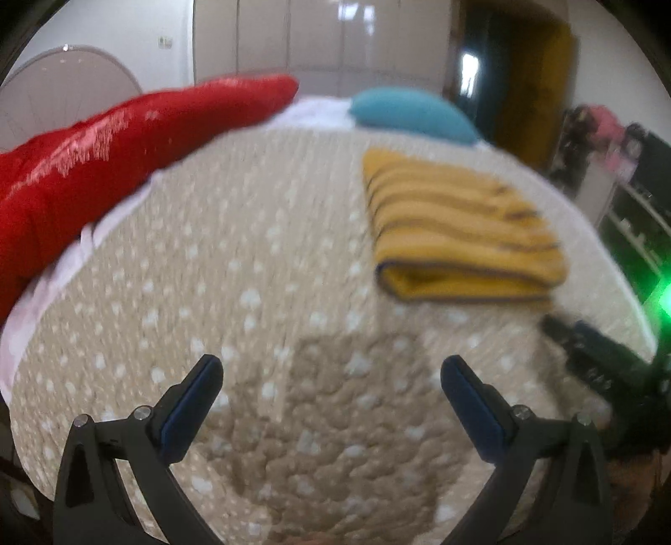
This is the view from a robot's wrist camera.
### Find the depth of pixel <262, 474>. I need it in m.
0.108

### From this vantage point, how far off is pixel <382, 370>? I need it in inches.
6.3

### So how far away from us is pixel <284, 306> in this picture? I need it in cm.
19.3

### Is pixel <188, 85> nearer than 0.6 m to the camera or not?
No.

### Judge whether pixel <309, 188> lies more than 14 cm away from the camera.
Yes.

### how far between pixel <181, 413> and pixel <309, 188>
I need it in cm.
31.0

